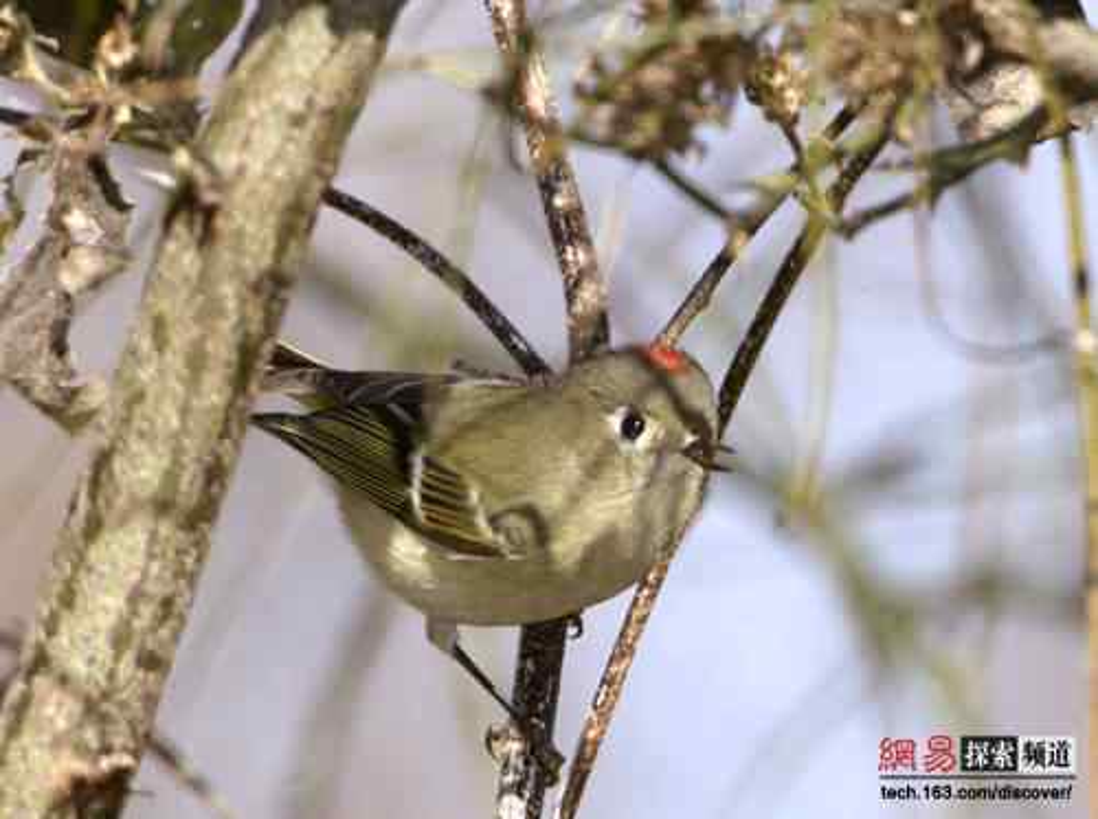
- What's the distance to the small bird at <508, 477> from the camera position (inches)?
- About 17.6 inches.
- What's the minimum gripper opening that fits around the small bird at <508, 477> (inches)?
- About 2.4 inches.
